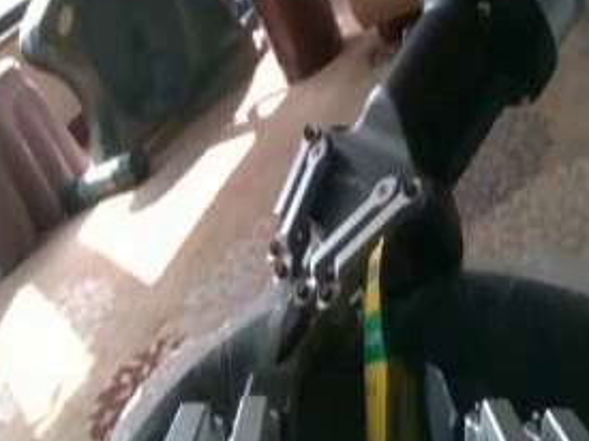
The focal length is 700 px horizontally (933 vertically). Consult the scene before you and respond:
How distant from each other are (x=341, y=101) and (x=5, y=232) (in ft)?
3.920

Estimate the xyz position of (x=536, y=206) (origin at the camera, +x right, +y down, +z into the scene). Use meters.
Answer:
(0.358, -0.016, 1.009)

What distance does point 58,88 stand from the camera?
2.741 metres

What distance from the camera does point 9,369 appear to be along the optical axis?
1656 mm

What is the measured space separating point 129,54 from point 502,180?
1640 mm

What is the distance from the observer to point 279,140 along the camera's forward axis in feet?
5.941

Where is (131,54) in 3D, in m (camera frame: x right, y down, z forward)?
(-0.564, -0.436, 2.428)

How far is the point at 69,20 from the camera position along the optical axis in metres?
2.242

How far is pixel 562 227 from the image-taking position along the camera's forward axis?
0.940 metres

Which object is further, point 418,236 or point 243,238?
point 243,238

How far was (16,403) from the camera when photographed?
4.920 ft

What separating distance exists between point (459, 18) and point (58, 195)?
7.468 feet

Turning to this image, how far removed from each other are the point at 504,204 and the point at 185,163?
123.6 cm

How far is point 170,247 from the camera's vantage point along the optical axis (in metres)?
1.684

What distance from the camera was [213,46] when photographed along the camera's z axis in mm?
2747
